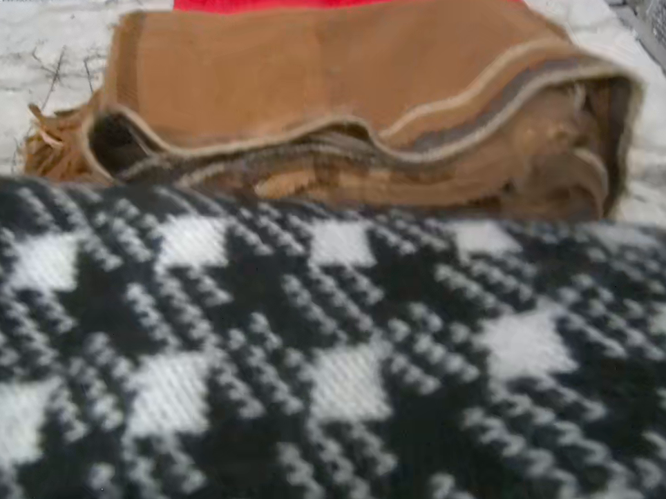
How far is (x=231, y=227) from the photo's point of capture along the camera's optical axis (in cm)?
11.1

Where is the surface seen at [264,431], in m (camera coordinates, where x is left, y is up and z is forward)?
(0.013, -0.033, 0.088)

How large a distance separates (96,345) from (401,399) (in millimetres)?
65

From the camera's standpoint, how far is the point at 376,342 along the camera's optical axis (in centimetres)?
9.8

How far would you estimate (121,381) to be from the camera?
0.09 meters

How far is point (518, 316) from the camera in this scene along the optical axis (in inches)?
4.02

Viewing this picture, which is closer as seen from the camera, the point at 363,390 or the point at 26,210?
the point at 363,390

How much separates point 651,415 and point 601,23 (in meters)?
0.36

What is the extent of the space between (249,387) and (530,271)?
2.66 inches

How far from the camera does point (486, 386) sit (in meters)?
0.09

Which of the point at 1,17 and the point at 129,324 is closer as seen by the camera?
the point at 129,324

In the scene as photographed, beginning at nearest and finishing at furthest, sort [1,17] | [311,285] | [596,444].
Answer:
[596,444]
[311,285]
[1,17]

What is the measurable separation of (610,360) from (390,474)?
51mm

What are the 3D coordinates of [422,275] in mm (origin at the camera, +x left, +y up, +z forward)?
(-21, -6, 107)

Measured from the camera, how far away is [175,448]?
8.6 cm

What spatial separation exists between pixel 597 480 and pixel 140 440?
84 millimetres

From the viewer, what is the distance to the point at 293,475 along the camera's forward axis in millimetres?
84

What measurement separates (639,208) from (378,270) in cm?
19.5

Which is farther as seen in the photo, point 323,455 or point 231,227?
point 231,227

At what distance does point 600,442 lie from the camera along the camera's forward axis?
0.274 ft

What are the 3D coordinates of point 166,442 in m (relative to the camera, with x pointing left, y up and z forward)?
(0.032, -0.034, 0.087)

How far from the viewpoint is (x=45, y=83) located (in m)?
0.32

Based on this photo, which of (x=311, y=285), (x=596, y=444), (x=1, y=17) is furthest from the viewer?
(x=1, y=17)
